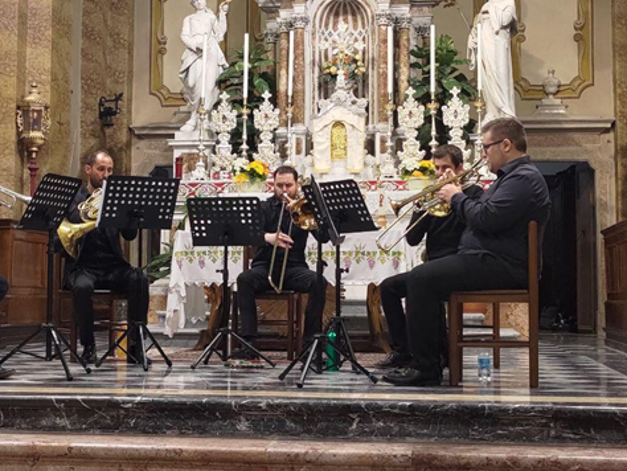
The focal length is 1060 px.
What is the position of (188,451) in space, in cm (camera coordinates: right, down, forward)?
(-52, 90, 444)

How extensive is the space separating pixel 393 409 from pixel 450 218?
178 centimetres

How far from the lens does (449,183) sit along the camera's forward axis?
18.4 feet

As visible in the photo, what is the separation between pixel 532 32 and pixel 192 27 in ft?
15.5

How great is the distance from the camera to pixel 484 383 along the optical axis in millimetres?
5723

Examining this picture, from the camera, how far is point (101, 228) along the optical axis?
6471 millimetres

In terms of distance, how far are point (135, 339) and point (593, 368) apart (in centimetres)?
302

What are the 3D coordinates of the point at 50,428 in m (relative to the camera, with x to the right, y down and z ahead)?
(-1.21, 0.89, 4.90)

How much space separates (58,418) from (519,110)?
1029 centimetres

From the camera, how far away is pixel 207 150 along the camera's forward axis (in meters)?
11.1

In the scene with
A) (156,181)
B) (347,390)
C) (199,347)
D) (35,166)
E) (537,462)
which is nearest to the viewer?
(537,462)

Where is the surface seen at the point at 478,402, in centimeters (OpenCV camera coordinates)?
(72, 74, 472)

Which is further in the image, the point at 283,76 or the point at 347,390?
the point at 283,76

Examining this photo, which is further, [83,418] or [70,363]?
[70,363]

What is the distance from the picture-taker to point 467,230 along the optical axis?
226 inches

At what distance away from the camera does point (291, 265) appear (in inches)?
278

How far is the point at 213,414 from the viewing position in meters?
4.82

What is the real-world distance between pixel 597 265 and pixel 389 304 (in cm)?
848

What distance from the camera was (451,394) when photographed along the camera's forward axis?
5065mm

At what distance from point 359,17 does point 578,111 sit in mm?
3747

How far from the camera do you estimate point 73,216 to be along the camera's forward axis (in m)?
6.54

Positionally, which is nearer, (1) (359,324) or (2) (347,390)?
(2) (347,390)

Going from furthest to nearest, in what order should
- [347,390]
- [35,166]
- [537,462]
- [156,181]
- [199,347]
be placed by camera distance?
[35,166] → [199,347] → [156,181] → [347,390] → [537,462]
